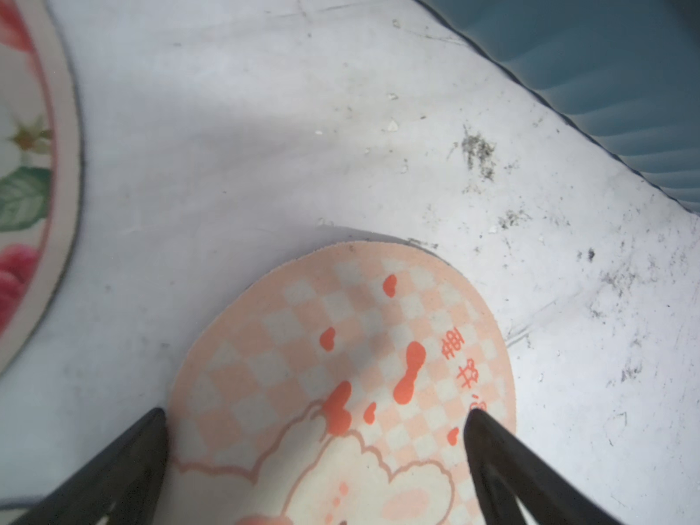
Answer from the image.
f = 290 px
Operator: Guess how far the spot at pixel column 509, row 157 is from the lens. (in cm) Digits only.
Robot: 14.6
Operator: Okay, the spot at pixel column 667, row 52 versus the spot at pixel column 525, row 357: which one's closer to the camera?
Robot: spot at pixel column 667, row 52
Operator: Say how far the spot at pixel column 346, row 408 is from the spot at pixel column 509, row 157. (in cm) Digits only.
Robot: 12.8
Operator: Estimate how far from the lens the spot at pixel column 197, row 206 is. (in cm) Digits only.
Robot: 8.9
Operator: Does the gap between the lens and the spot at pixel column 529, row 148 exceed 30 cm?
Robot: no
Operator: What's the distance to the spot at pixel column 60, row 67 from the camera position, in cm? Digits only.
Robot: 7.1
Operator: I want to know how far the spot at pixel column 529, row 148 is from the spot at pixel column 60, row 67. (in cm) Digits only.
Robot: 18.3
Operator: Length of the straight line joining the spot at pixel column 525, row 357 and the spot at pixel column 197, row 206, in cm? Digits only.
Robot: 16.8
